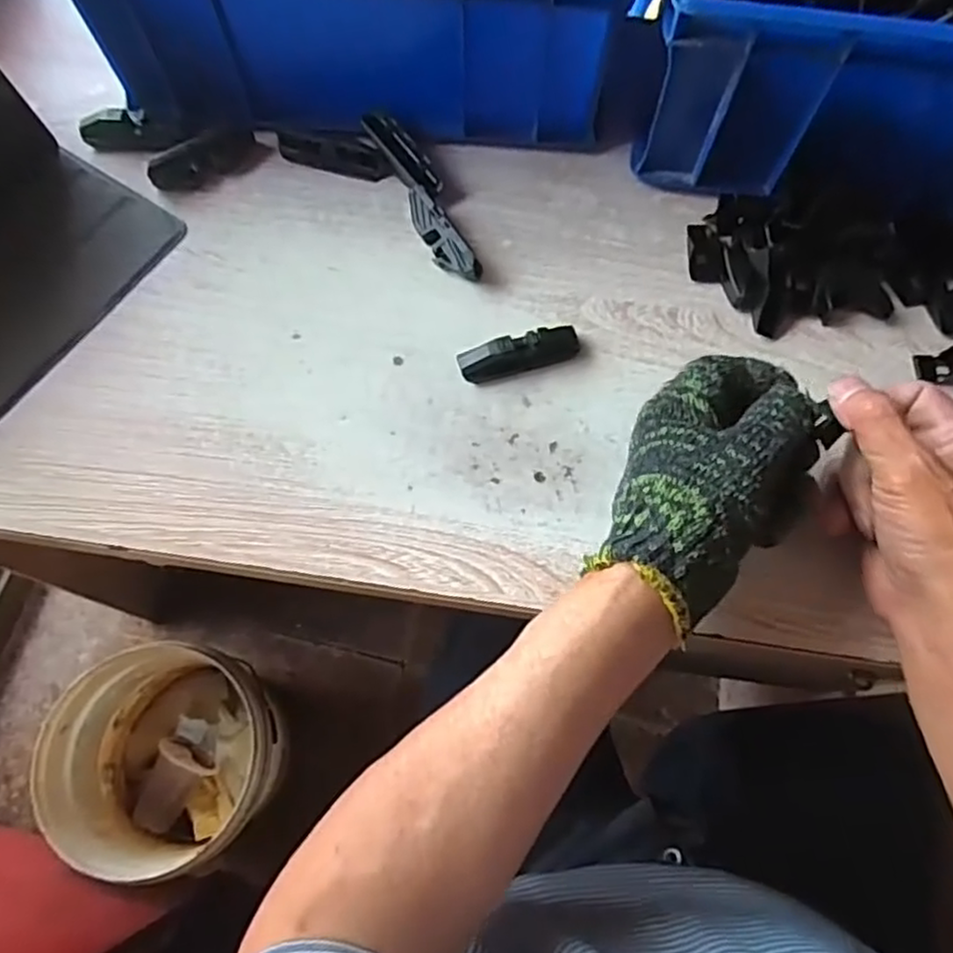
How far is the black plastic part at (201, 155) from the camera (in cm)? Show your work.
Opposite edges: (152, 184), (253, 134)
Physical size ≈ 7.6 cm
Size in the image = √((253 - 152)² + (184 - 134)²) = 113 px
Focal length ≈ 690 px
Distance = focal length · physical size / size in the image = 690 · 7.6 / 113 = 46.4 cm
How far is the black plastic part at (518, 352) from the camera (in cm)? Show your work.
Opposite edges: (459, 368), (578, 337)
Physical size ≈ 7.4 cm
Size in the image = √((578 - 459)² + (368 - 337)²) = 123 px
Distance = focal length · physical size / size in the image = 690 · 7.4 / 123 = 41.5 cm
